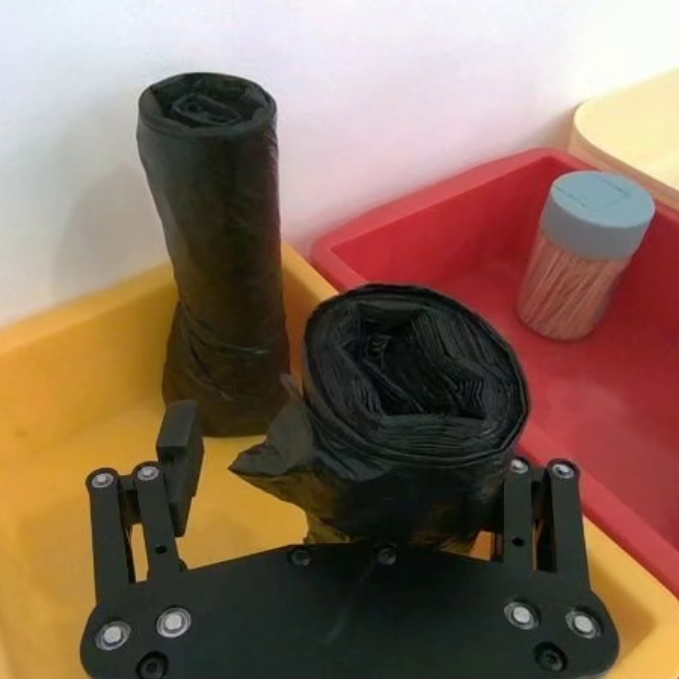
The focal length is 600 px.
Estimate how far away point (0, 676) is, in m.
0.164
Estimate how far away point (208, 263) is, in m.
0.221
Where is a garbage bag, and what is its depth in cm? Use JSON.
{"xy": [205, 129], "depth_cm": 19.0}
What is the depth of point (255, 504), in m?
0.262
